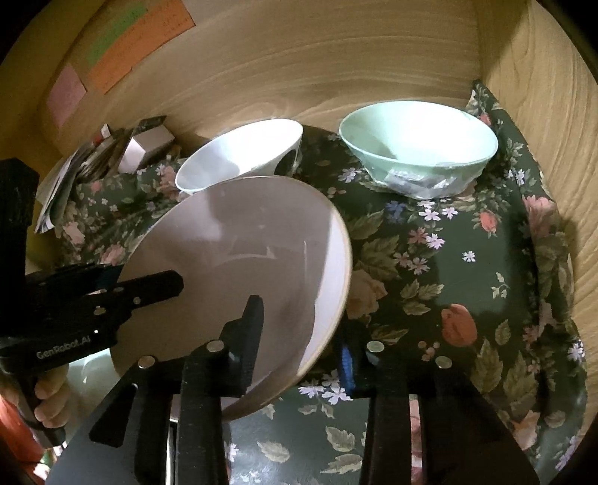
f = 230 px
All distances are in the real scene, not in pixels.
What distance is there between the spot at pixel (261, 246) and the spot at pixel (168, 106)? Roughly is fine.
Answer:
About 27 centimeters
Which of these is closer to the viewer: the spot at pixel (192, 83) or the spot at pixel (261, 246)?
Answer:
The spot at pixel (261, 246)
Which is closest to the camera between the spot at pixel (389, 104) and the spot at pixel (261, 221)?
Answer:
The spot at pixel (261, 221)
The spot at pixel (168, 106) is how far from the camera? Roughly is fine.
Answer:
About 25 centimeters
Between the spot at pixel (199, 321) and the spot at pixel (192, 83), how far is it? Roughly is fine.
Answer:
About 28 centimeters
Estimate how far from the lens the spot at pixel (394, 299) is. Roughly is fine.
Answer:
About 13 centimeters
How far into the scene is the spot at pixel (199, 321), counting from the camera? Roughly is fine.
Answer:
About 14 centimeters
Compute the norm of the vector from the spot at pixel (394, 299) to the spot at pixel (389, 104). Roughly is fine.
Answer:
About 20 centimeters
